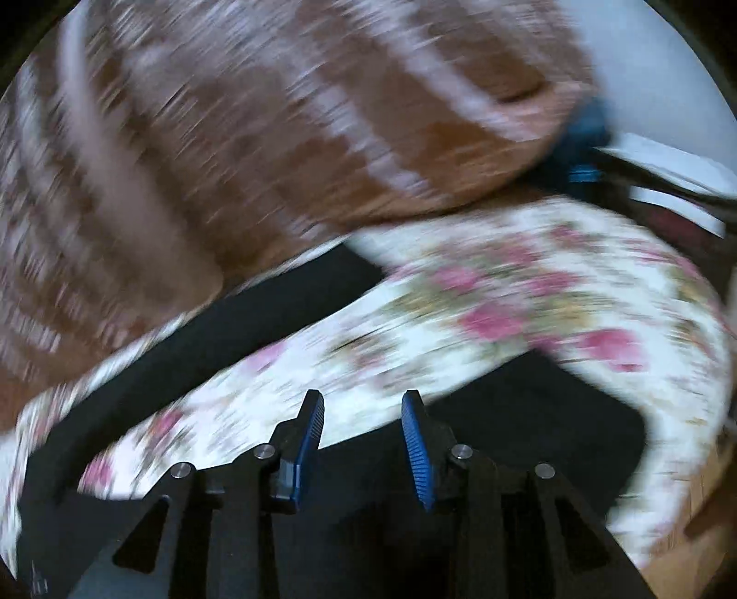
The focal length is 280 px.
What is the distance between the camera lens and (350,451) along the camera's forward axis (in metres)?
0.19

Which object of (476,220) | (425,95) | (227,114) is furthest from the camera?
(476,220)

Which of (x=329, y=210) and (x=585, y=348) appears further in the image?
(x=329, y=210)

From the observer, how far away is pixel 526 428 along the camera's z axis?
0.16 metres

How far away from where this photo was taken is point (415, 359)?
10.24 inches

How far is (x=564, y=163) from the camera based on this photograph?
413mm

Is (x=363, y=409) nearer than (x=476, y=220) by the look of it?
Yes

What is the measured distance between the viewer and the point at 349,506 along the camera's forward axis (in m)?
0.16

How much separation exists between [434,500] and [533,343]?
0.22 metres

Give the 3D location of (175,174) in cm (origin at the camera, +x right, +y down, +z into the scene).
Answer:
(-30.4, -23.8, 33.9)

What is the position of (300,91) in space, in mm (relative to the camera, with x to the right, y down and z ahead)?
(-93, -345, 312)

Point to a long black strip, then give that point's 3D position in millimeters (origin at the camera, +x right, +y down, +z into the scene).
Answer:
[238, 323], at (-168, 2, 358)

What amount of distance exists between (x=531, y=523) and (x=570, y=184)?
63.9 cm

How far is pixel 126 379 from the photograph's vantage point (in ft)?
1.02

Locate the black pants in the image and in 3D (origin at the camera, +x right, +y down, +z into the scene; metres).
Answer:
(530, 414), at (0.121, 0.067, 0.171)

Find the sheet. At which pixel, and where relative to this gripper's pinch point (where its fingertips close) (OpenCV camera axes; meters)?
[482, 299], offset (0.134, -0.062, 0.169)

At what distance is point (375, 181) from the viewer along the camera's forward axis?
0.43 meters

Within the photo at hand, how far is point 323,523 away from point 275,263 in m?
0.47

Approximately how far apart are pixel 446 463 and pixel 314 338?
0.26m

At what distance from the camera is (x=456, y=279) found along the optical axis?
0.34 meters
